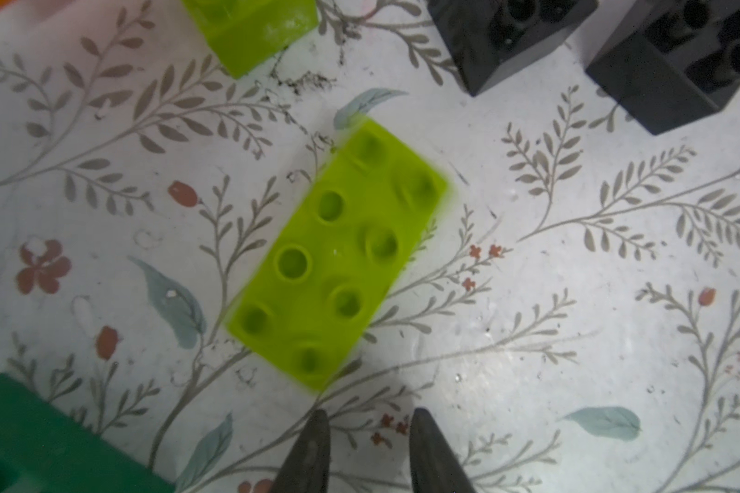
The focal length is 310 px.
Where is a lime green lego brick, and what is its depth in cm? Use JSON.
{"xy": [301, 313], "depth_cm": 9.1}
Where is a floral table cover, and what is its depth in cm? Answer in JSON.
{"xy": [606, 322], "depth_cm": 10.1}
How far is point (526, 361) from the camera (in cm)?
9.9
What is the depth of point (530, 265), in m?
0.099
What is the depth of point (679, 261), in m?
0.101
